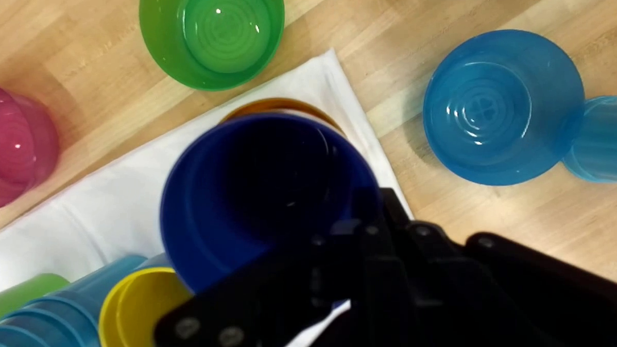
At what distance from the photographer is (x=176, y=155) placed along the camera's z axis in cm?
36.6

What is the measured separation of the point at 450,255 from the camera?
4.30 inches

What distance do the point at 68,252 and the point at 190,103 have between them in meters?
0.203

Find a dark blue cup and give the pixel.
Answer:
[267,195]

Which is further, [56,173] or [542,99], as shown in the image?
[56,173]

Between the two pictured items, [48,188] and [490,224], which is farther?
[48,188]

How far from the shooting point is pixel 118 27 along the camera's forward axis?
1.191ft

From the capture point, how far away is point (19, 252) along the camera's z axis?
1.297 ft

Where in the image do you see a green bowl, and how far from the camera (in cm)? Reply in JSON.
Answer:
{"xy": [226, 35], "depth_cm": 34.9}

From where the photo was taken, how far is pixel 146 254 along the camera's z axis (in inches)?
15.15

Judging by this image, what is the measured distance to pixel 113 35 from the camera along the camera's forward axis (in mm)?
364

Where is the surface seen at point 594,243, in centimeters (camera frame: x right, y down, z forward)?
(26.2, 6.4, 34.5)

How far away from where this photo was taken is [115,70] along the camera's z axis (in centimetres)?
36.8

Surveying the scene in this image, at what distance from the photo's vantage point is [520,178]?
301 millimetres

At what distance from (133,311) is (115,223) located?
6.21 inches

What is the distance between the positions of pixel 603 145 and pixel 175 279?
13.31 inches

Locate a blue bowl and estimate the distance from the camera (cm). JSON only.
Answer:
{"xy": [499, 112], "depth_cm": 33.5}

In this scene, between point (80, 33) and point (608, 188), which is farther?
point (80, 33)

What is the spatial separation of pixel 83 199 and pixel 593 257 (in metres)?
0.491

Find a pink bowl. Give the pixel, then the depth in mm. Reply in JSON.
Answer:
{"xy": [10, 142], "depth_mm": 385}

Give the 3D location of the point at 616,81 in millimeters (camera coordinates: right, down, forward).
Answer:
(267, -80, 326)
